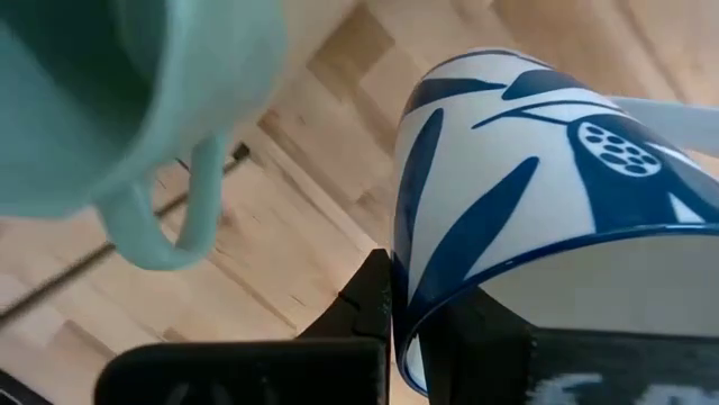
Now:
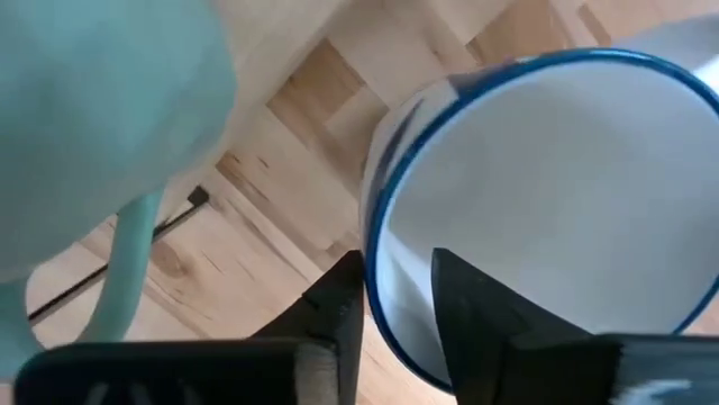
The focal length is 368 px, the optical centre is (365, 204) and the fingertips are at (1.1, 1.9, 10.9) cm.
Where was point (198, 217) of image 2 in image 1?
[239, 172]
